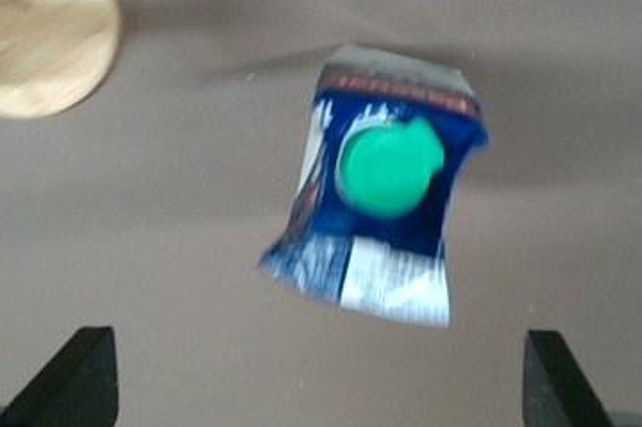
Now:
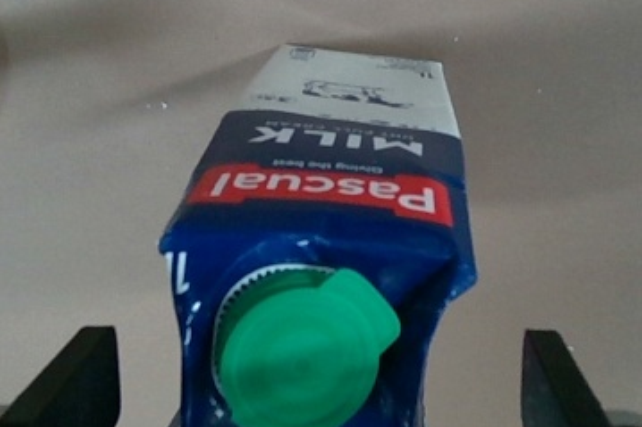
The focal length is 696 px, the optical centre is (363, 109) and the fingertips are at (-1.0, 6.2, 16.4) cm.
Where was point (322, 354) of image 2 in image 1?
[400, 164]
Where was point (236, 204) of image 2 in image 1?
[355, 89]
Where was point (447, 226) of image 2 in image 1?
[473, 117]
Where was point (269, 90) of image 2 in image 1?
[348, 58]
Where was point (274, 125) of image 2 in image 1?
[362, 70]
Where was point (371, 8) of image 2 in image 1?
[413, 24]
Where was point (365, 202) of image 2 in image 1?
[425, 103]
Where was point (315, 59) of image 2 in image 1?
[373, 52]
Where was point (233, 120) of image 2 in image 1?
[336, 63]
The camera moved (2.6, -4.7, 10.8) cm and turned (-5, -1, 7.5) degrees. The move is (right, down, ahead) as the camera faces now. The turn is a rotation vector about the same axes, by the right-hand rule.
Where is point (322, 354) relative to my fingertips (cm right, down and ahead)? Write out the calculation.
Match in image 1: (400, 164)
Lens distortion: small
Corrected for the turn = (400, 164) rotated by (5, 1, -7.5) degrees = (415, 97)
Shift in y = 97 − 354 = -257 px
Pixels from centre = 97 − 109 = -12 px
Depth = (focal length × move down − pixels from centre × move ahead) / shift = (696 × (-4.7) − (-12) × 10.8) / (-257) = (-3271.2 − (-129.6)) / (-257) = -3141.6 / (-257) = 12.2 cm
Right of the camera = (x − centre x) × depth / focal length = (322 − 363) × 12.2 / 696 = -0.7 cm
Down from the camera = (y − centre y) × depth / focal length = (354 − 109) × 12.2 / 696 = 4.3 cm
From the fingertips = (right, down, depth) − fingertips = (-0.7, 4.3, 12.2) − (-1.0, 6.2, 16.4) = (0.3, -1.9, -4.2) cm
Between the fingers? no
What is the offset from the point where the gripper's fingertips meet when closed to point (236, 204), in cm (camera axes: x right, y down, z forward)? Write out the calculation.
Match in image 1: (355, 89)
Lens distortion: small
Corrected for the turn = (355, 89) rotated by (5, 1, -7.5) degrees = (361, 29)
Shift in y = 29 − 204 = -175 px
Pixels from centre = 29 − 109 = -80 px
Depth = (focal length × move down − pixels from centre × move ahead) / shift = (696 × (-4.7) − (-80) × 10.8) / (-175) = (-3271.2 − (-864)) / (-175) = -2407.2 / (-175) = 13.8 cm
Right of the camera = (x − centre x) × depth / focal length = (236 − 363) × 13.8 / 696 = -2.5 cm
Down from the camera = (y − centre y) × depth / focal length = (204 − 109) × 13.8 / 696 = 1.9 cm
From the fingertips = (right, down, depth) − fingertips = (-2.5, 1.9, 13.8) − (-1.0, 6.2, 16.4) = (-1.5, -4.3, -2.6) cm
Between the fingers? no
